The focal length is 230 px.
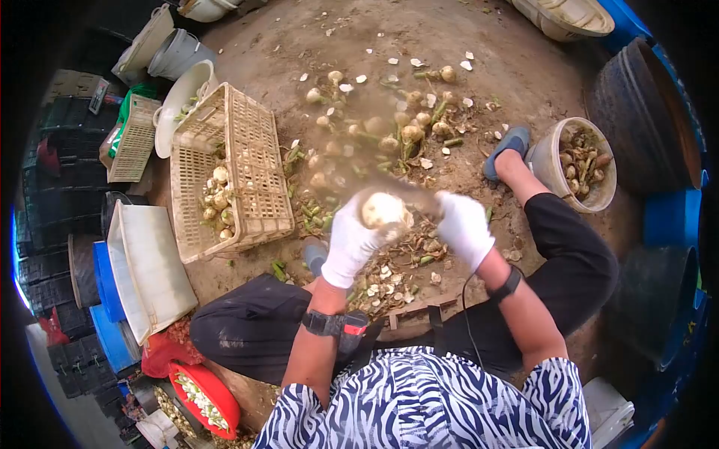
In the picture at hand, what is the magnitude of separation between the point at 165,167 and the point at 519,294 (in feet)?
5.464

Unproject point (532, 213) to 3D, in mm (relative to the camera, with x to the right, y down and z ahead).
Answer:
(386, -56, 434)

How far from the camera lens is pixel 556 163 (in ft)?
1.240

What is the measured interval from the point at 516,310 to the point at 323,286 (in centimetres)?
30.0

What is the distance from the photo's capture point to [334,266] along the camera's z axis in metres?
0.331

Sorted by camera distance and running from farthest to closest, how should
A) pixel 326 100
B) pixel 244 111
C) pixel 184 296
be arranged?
pixel 184 296, pixel 326 100, pixel 244 111

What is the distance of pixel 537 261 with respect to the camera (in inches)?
24.01

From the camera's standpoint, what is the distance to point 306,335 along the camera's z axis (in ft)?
1.059

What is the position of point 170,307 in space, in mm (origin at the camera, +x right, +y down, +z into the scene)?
(-947, 337, 777)

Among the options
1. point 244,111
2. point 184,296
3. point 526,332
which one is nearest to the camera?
point 526,332

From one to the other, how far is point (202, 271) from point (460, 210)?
1121mm

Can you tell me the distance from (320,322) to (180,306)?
3.326 feet

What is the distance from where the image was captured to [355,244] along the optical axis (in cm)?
31.6

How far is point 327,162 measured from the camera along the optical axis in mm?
728

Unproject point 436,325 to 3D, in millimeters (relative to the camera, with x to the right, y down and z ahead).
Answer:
(152, 187, 456)

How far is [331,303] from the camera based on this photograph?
0.330 metres

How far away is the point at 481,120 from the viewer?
0.610 m

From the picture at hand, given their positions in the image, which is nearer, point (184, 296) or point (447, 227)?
point (447, 227)

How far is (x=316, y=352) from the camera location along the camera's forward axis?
1.036 ft

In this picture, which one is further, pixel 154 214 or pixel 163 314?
pixel 154 214

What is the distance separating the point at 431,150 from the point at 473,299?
48.3 centimetres

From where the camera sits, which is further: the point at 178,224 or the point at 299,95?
the point at 299,95

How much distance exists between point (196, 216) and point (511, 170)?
1.025 m
